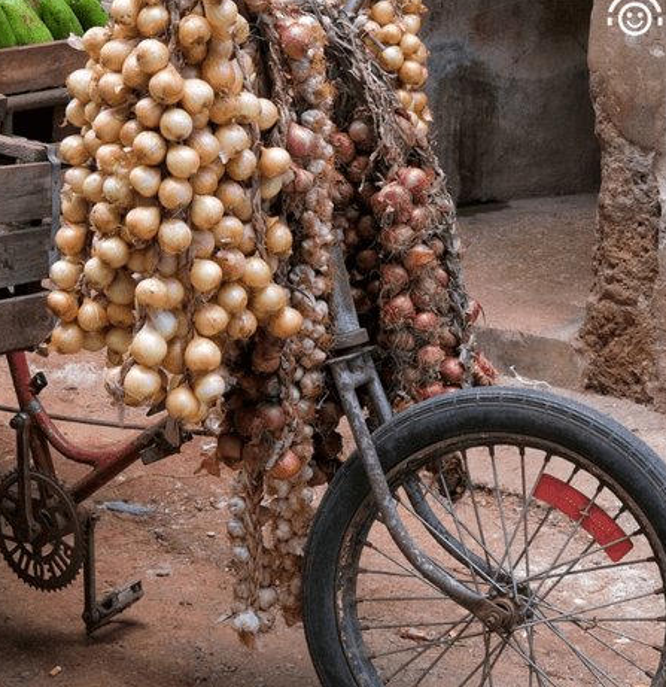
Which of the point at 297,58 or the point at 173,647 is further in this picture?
the point at 173,647

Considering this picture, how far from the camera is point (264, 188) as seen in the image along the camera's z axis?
92.8 inches

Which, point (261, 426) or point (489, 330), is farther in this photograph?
point (489, 330)

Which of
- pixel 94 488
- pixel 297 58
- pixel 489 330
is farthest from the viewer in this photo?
pixel 489 330

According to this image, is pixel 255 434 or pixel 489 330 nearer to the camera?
pixel 255 434

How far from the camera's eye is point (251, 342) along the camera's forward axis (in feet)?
8.36

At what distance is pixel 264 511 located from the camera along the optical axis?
269cm

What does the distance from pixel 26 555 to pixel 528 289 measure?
9.12ft

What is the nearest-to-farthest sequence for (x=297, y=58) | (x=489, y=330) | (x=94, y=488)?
(x=297, y=58)
(x=94, y=488)
(x=489, y=330)

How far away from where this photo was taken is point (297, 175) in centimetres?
242

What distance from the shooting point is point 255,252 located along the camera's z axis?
2.34 meters

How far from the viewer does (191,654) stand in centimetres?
327

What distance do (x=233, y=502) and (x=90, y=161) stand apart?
752 millimetres

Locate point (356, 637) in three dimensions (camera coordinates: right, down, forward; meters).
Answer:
(0.05, 0.59, 2.67)

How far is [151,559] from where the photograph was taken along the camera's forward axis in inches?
152

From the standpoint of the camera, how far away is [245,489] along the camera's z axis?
8.75 feet

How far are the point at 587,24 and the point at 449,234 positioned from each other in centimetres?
459

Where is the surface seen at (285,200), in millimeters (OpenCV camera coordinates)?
(-87, -262, 2457)

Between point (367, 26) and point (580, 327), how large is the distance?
8.32 feet

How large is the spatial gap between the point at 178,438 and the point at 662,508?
3.65 feet

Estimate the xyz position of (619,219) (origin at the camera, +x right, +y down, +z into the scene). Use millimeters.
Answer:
(1011, -438, 4692)

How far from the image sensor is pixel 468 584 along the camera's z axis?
2655 millimetres

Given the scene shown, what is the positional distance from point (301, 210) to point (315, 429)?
0.47m
